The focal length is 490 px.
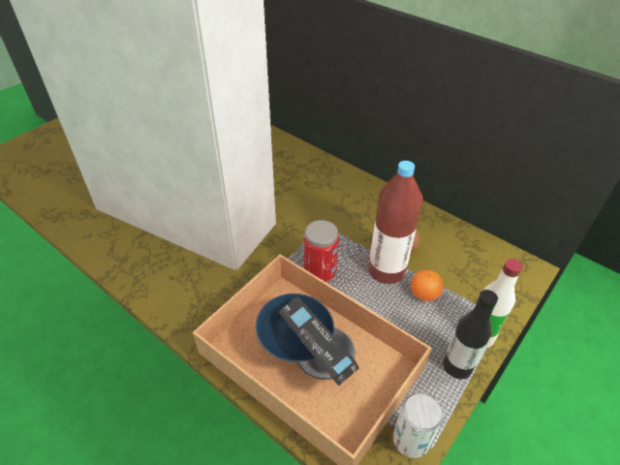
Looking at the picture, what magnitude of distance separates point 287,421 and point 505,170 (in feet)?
2.604

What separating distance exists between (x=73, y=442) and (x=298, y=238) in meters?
1.177

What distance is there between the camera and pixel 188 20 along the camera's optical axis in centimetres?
74.4

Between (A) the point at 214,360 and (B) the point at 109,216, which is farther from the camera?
(B) the point at 109,216

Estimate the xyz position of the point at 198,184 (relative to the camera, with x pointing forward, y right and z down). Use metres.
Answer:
(1.006, -0.230, -0.098)

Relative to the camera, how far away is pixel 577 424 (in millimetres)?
1773

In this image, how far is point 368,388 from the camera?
950 mm

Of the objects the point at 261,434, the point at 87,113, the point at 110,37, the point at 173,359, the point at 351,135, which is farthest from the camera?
the point at 173,359

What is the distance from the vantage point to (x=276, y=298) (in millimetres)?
1003

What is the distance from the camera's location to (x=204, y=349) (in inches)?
37.87

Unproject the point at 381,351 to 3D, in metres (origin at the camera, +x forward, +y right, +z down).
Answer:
(1.008, 0.146, 0.244)

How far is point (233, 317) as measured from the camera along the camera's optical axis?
104.6 centimetres

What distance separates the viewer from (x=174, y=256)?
118.7 centimetres

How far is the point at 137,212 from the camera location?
1.205 metres

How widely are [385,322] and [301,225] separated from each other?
390 millimetres

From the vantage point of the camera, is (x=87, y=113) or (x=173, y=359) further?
(x=173, y=359)

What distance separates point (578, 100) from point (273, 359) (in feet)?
2.702

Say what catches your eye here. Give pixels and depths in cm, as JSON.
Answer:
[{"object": "bottle", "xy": [470, 337], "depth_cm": 87.1}, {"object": "jar", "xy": [321, 249], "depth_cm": 104.9}, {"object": "box", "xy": [319, 341], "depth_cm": 89.6}, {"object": "can", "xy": [417, 424], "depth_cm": 78.1}]
